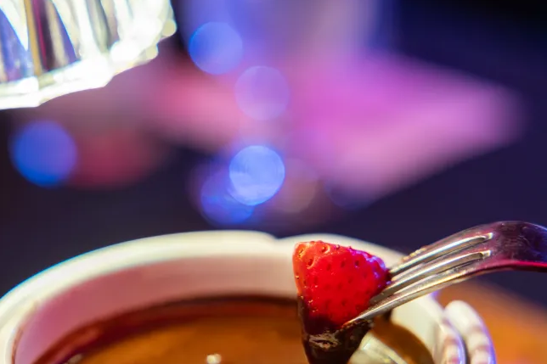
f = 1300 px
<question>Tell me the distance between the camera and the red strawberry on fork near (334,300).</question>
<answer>11.6 inches.</answer>
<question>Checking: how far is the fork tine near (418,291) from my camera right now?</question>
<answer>11.3 inches.</answer>
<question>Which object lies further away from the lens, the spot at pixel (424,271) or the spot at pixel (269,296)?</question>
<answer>The spot at pixel (269,296).</answer>
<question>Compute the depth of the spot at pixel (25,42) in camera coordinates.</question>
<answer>12.6 inches.</answer>
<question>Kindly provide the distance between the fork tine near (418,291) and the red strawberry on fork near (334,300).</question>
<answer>0.7 inches.</answer>
